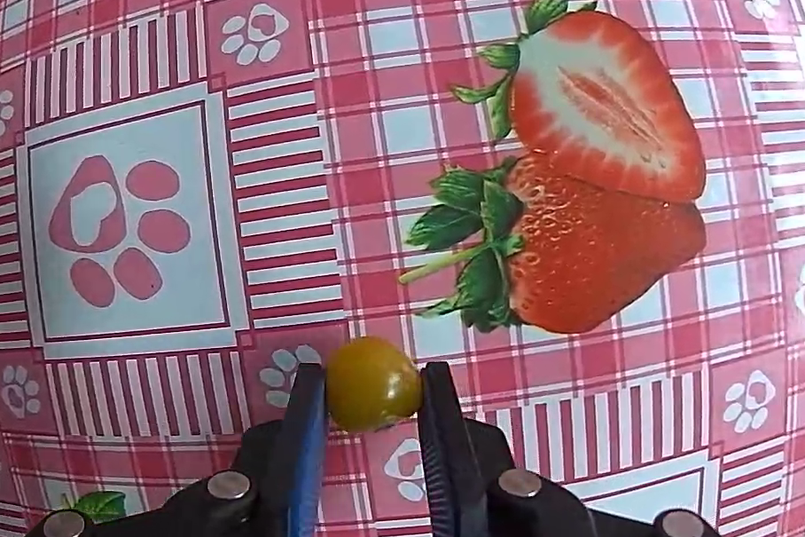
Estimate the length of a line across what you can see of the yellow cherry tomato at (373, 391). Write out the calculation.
True span ≈ 2.0 cm
Edges: (362, 336), (380, 427)
Span in the image = √((380 − 362)² + (427 − 336)²) = 93 px
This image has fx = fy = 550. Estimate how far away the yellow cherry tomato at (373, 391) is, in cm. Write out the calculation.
Depth = focal length × true span ÷ span in the image = 550 × 2.0 ÷ 93 = 11.8 cm
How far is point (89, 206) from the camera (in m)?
0.14
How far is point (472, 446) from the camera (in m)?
0.09
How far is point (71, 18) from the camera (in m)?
0.15
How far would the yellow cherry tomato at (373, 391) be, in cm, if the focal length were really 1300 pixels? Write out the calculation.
Depth = focal length × true span ÷ span in the image = 1300 × 2.0 ÷ 93 = 28.0 cm
